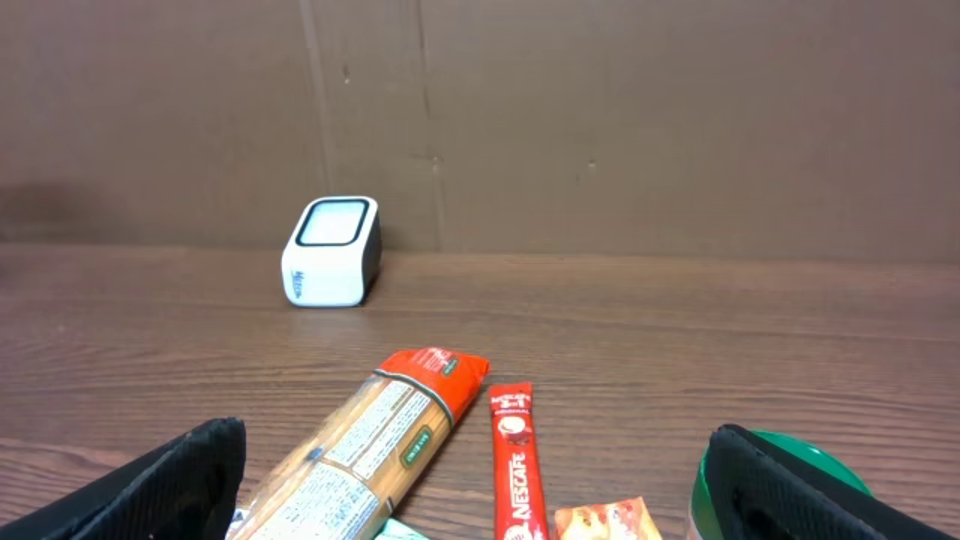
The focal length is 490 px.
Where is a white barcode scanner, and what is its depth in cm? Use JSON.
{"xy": [335, 248], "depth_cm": 51.8}
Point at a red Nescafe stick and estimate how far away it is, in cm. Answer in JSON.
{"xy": [518, 489], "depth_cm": 29.2}
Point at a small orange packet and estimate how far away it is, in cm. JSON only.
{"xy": [608, 518], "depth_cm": 25.3}
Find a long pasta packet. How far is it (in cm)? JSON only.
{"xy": [327, 495], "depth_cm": 26.2}
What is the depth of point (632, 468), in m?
0.313
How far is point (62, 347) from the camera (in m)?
0.489
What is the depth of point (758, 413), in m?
0.350
